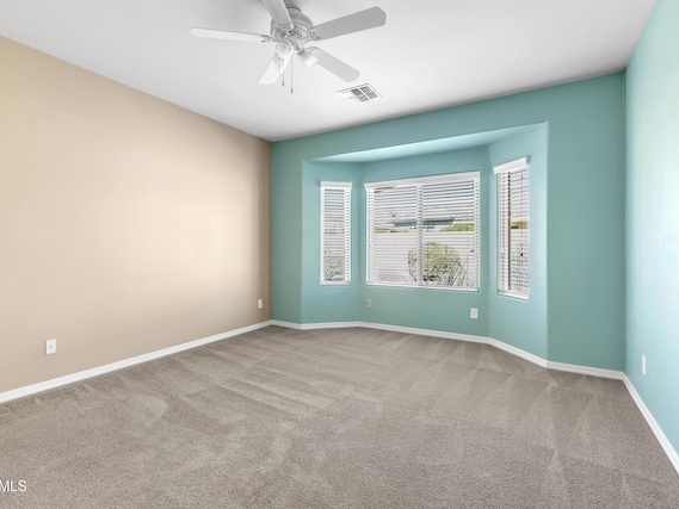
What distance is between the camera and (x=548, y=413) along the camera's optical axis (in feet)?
8.54

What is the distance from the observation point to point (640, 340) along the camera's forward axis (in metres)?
2.79

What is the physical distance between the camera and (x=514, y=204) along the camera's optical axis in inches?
162

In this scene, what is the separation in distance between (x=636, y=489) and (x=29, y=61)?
5.03 meters

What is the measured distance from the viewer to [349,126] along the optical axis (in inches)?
185

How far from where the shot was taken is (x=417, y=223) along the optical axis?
16.3ft

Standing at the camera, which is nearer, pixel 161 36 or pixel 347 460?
pixel 347 460

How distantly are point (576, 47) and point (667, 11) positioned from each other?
28.3 inches

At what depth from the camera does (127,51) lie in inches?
109

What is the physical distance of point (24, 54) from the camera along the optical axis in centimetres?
265

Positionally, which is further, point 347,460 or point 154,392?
point 154,392

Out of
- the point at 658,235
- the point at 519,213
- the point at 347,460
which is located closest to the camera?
the point at 347,460

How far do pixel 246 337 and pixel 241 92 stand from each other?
304 centimetres

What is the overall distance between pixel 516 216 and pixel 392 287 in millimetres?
1882

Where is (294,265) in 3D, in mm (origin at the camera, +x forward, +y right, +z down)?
(5136, -701, 164)

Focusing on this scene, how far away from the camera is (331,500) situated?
164 cm

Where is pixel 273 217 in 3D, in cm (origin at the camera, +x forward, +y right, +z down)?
(534, -105, -59)

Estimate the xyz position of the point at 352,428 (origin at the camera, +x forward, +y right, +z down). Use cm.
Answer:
(232, 8, 119)

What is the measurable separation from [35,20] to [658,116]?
14.5 ft

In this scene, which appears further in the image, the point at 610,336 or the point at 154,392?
the point at 610,336

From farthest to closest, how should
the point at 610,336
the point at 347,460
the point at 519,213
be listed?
the point at 519,213, the point at 610,336, the point at 347,460

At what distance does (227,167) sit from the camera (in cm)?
457

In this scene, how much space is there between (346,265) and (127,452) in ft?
12.3
